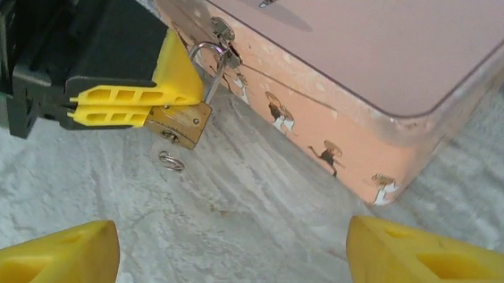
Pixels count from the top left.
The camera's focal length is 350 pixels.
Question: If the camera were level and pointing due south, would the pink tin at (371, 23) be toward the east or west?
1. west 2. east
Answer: 1

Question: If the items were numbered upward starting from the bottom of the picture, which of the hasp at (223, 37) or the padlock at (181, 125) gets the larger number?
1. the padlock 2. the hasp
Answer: 2

